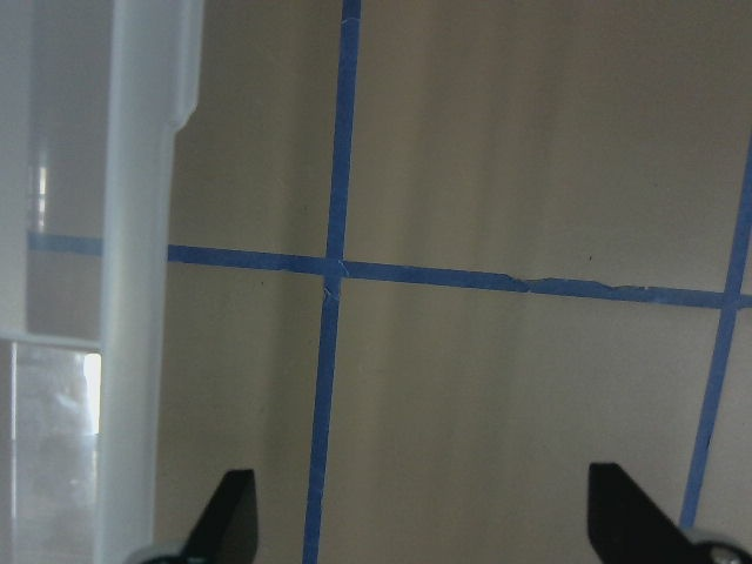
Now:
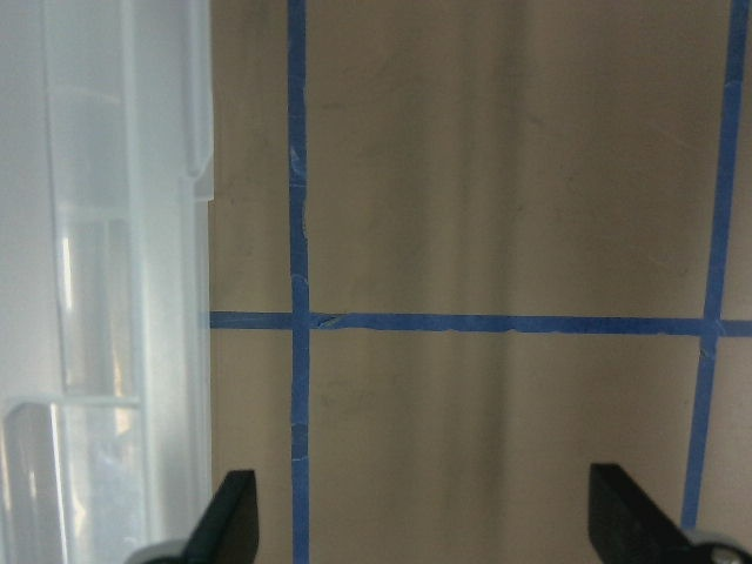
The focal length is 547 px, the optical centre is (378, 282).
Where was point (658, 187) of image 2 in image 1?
[277, 121]
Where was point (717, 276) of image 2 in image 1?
[340, 217]
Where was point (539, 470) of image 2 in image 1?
[167, 401]
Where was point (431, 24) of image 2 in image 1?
out of view
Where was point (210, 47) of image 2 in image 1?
out of view
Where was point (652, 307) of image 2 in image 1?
[275, 243]
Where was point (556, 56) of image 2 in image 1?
out of view
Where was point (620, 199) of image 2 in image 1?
[239, 131]
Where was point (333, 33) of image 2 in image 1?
out of view
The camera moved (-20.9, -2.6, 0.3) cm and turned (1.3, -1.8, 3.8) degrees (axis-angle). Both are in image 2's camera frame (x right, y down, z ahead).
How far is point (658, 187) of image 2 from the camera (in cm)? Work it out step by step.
Match in image 1: (277, 121)
Lens distortion: small
Corrected for the turn = (277, 121) rotated by (-1.3, 1.8, -3.8) degrees = (285, 142)
Disparity in x = 285 - 658 = -373 px
Pixels from centre = 285 - 378 = -93 px
Depth = (focal length · move right - pixels from centre · move ahead) / disparity = (547 · (-20.9) - (-93) · 0.3) / (-373) = (-11432.3 - (-27.9)) / (-373) = -11404.4 / (-373) = 30.6 cm
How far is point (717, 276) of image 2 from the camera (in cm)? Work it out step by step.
Match in image 1: (340, 217)
Lens distortion: small
Corrected for the turn = (340, 217) rotated by (-1.3, 1.8, -3.8) degrees = (354, 232)
Disparity in x = 354 - 717 = -363 px
Pixels from centre = 354 - 378 = -24 px
Depth = (focal length · move right - pixels from centre · move ahead) / disparity = (547 · (-20.9) - (-24) · 0.3) / (-363) = (-11432.3 - (-7.2)) / (-363) = -11425.1 / (-363) = 31.5 cm
